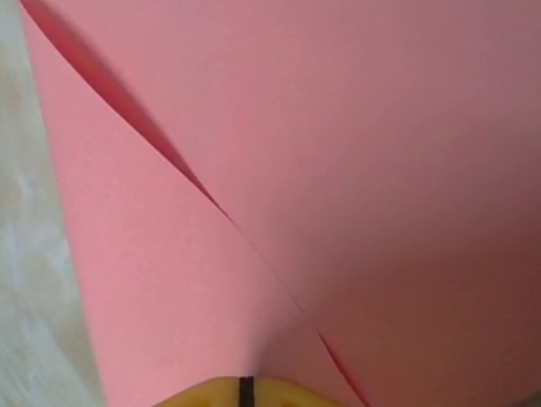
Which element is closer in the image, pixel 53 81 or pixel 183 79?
pixel 183 79

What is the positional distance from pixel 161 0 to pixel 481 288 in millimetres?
59

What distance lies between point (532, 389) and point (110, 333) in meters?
0.084

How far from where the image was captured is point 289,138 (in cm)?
7.6

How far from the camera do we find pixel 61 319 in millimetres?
144

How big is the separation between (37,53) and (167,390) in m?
0.070

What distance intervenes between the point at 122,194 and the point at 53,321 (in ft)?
0.189

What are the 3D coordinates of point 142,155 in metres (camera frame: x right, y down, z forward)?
(-0.021, -0.008, 0.100)

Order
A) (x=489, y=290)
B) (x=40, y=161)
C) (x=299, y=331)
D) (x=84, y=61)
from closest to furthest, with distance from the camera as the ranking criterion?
(x=489, y=290)
(x=299, y=331)
(x=84, y=61)
(x=40, y=161)

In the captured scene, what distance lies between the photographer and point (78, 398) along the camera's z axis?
0.148 metres

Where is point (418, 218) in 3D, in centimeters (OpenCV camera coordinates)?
(1.6, 0.2, 6.6)

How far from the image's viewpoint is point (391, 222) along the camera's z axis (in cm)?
6.9

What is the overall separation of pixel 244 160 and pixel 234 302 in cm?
2.3

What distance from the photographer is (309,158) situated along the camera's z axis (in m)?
0.075

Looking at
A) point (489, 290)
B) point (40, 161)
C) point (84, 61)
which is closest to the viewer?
point (489, 290)

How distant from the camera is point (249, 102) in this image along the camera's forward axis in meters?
0.079

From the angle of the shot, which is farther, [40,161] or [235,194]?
[40,161]

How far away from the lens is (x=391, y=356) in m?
0.074

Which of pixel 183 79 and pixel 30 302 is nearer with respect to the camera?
pixel 183 79

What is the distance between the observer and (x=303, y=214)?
7.7cm

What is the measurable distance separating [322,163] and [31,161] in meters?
0.086

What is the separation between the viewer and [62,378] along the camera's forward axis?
0.153m

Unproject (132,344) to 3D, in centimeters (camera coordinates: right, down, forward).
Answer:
(-2.6, 2.7, 11.6)
